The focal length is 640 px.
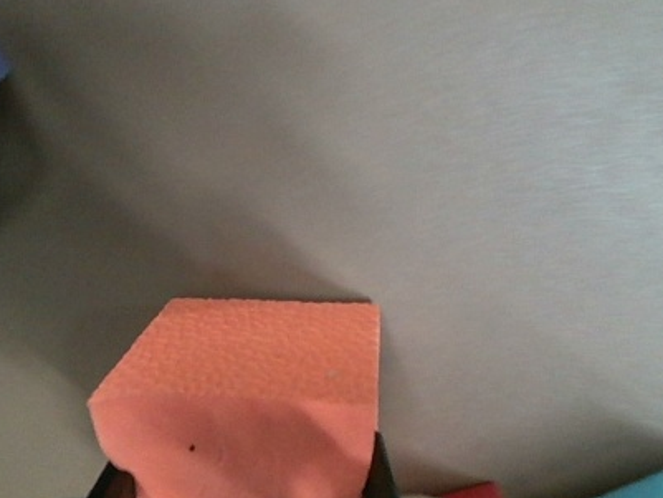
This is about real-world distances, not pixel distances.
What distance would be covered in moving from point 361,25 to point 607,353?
0.367 feet

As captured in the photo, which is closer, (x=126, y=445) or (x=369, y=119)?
(x=126, y=445)

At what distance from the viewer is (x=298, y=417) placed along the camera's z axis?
127mm

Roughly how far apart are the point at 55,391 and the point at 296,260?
0.086m

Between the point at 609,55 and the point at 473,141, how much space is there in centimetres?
3.9

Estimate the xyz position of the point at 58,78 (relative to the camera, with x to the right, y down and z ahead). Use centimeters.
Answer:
(-7.5, -4.7, 16.9)

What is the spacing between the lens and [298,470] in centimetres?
13.0

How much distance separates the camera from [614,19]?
16.1cm

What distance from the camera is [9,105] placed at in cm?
17.2

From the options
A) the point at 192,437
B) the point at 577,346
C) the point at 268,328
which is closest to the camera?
the point at 192,437

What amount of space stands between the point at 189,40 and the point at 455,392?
0.403 feet

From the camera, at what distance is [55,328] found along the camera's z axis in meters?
0.188

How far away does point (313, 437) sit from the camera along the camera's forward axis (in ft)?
0.421

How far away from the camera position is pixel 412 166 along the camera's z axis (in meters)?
0.172

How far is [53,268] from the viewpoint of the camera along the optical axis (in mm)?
183

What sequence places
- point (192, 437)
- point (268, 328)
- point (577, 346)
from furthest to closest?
point (577, 346) > point (268, 328) > point (192, 437)

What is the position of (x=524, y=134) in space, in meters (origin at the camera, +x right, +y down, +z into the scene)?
(0.050, -0.030, 0.169)

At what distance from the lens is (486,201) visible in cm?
17.3

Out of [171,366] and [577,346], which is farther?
[577,346]

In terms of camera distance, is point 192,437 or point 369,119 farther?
point 369,119

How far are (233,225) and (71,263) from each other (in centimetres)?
5.0

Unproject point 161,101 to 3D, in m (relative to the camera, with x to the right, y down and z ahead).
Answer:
(-0.046, -0.040, 0.170)

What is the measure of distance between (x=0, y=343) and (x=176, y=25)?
0.358 ft
